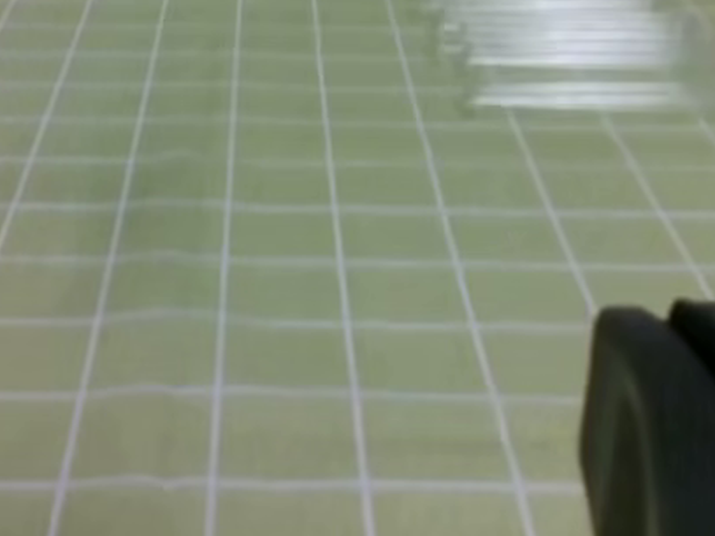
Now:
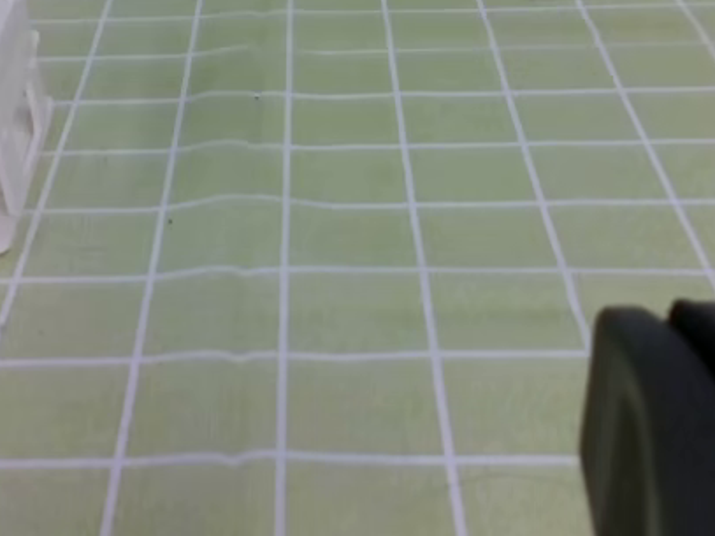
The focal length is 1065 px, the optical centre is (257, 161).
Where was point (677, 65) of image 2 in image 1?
[605, 189]
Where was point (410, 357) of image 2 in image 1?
[340, 487]
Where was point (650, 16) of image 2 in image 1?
[581, 138]
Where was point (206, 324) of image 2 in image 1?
[136, 447]
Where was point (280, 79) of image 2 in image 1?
[220, 188]
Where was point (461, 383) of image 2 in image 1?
[390, 517]
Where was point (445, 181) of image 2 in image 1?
[380, 300]
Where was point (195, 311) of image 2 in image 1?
[125, 433]
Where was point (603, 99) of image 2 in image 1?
[534, 220]
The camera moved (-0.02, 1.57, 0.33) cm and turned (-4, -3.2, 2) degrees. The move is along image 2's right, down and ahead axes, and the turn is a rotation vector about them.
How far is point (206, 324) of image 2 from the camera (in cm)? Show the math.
Match in image 1: (136, 447)
Lens distortion: small
Without the rotation = (136, 447) rotated by (4, 3.2, -2) degrees = (206, 370)
Disparity in y = 370 - 324 = 46 px
Pixels from centre = 370 - 161 = 209 px
Depth = (focal length * move down - pixels from centre * move ahead) / disparity = (1065 * 1.57 - 209 * 0.33) / 46 = (1672.05 - 68.97) / 46 = 1603.08 / 46 = 34.8 cm
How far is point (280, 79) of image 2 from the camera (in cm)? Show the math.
Match in image 1: (220, 188)
Lens distortion: small
Without the rotation = (220, 188) rotated by (4, 3.2, -2) degrees = (279, 114)
Disparity in y = 114 - 79 = 35 px
Pixels from centre = 114 - 161 = -47 px
Depth = (focal length * move down - pixels from centre * move ahead) / disparity = (1065 * 1.57 - (-47) * 0.33) / 35 = (1672.05 - (-15.51)) / 35 = 1687.56 / 35 = 48.2 cm
